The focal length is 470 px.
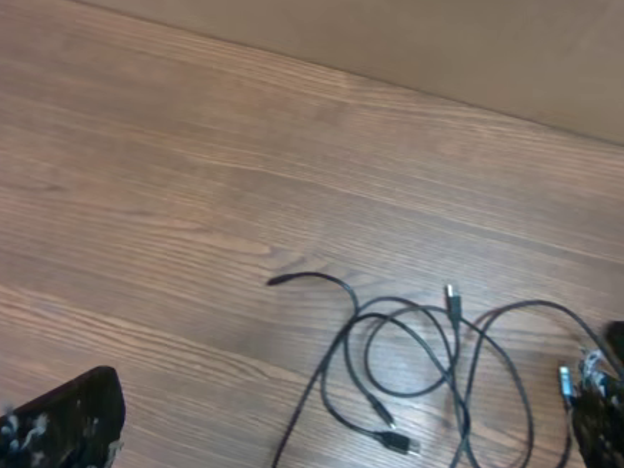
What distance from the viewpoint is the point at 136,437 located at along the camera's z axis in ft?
1.59

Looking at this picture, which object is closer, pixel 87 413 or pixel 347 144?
pixel 87 413

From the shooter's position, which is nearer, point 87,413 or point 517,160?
point 87,413

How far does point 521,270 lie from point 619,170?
0.20m

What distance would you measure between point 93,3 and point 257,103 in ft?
0.91

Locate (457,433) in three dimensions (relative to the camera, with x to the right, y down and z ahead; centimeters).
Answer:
(15.3, 20.8, 47.4)

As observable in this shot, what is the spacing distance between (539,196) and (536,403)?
244mm

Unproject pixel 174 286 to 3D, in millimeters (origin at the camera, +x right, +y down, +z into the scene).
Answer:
(-150, 58, 530)

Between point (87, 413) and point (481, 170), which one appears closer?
point (87, 413)

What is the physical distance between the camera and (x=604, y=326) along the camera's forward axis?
1.647ft

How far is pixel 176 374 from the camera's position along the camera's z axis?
501 millimetres

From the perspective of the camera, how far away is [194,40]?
631 millimetres

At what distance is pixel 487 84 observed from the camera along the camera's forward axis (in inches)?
21.62

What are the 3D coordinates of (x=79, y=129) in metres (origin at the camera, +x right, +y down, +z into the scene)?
(-0.285, -0.129, 0.593)

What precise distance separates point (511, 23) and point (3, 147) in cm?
60.0

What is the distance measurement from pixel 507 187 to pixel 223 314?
0.37m

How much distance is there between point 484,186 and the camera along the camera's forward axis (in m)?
0.56

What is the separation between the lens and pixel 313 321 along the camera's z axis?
51.4 centimetres

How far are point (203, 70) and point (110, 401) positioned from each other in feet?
1.92

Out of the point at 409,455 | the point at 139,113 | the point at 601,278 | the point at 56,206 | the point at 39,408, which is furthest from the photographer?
the point at 139,113

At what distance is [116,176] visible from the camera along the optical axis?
0.57 m

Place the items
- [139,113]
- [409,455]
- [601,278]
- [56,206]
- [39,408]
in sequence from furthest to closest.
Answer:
[139,113], [56,206], [601,278], [409,455], [39,408]

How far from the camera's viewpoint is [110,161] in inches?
22.78
